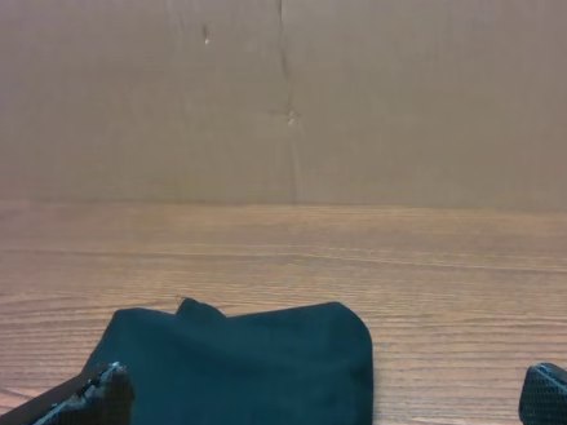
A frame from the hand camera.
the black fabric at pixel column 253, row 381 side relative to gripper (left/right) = Left
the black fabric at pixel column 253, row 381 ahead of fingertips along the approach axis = 12 cm
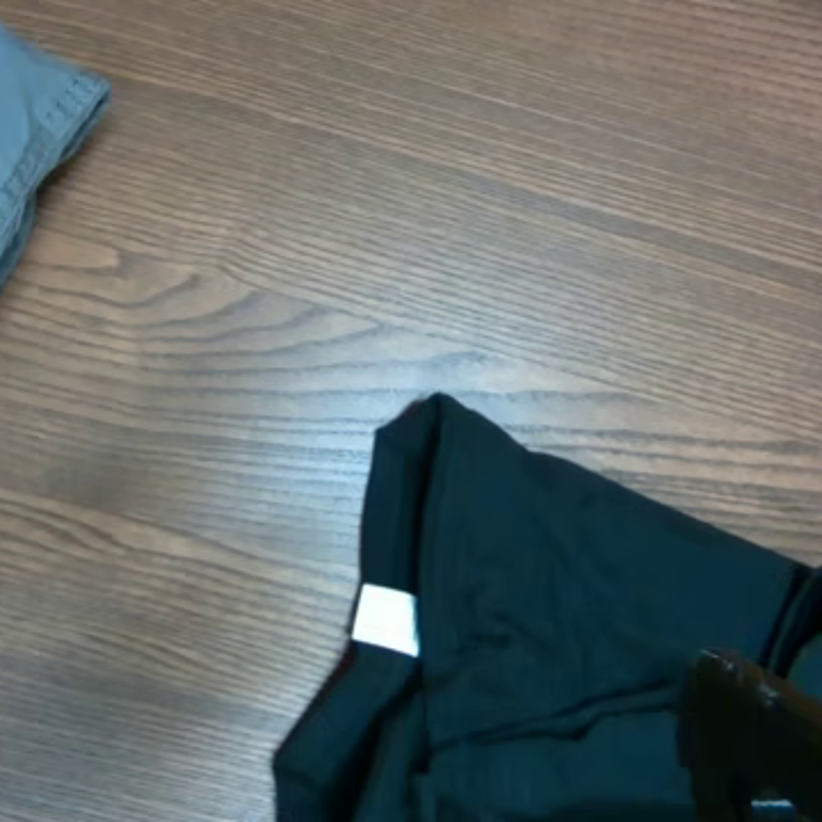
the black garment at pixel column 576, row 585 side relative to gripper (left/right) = Right
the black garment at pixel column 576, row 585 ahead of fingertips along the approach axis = 21 cm
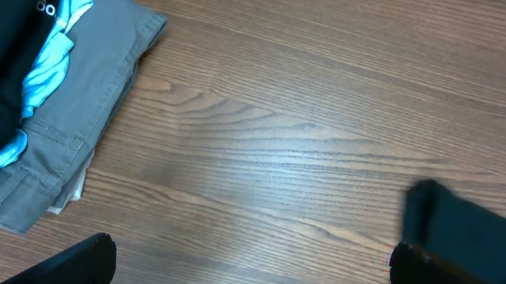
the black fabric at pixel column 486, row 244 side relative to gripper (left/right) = Right
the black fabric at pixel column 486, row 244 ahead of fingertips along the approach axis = 21 cm
